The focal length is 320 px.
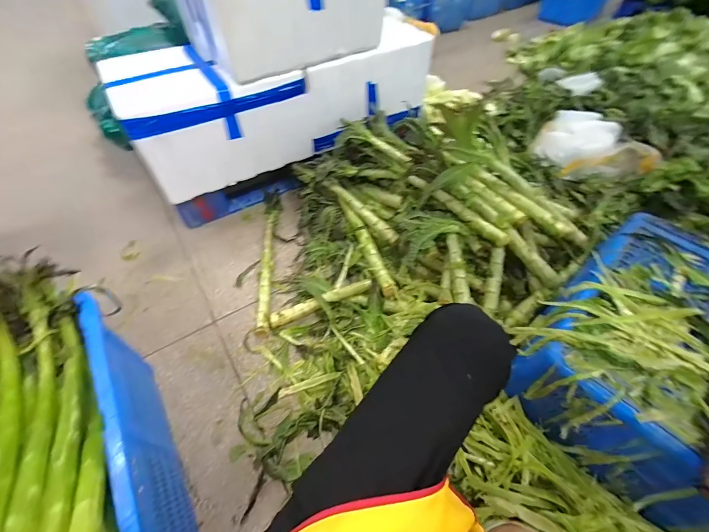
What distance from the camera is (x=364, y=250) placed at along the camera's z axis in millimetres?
1084

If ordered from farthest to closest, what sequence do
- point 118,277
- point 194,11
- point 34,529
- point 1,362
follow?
point 118,277
point 194,11
point 1,362
point 34,529

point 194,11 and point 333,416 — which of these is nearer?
point 333,416

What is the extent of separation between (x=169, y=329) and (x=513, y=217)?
3.654 feet

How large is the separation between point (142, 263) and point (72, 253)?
0.444 metres

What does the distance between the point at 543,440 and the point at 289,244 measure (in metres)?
0.978

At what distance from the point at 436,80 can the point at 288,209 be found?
1.045 m

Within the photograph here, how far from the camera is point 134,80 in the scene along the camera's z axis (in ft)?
3.232

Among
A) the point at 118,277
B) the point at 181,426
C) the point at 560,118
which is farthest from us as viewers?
the point at 560,118

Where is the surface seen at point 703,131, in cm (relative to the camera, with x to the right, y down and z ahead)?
(120.1, -46.4, 109.4)

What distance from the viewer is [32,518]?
0.444 metres

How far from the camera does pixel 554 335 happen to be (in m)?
0.636

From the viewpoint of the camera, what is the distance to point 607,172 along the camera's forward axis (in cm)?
128.0

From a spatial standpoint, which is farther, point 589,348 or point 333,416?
point 333,416

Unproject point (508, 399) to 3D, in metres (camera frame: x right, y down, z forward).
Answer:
(0.365, 0.316, 0.754)

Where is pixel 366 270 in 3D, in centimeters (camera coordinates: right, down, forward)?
(4.1, 1.6, 107.6)

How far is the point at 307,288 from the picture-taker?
3.639 feet

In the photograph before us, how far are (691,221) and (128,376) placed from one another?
5.913 feet

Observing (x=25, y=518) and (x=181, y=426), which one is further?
(x=181, y=426)

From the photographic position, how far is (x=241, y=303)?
1061 millimetres

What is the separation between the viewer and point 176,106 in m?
0.987

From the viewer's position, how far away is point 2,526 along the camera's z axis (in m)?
0.425

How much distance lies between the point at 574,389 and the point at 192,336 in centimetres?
104.2
